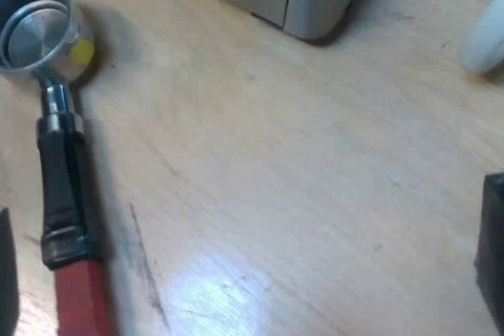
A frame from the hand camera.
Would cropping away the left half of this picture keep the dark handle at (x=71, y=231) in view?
no
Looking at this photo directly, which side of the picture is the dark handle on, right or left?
left
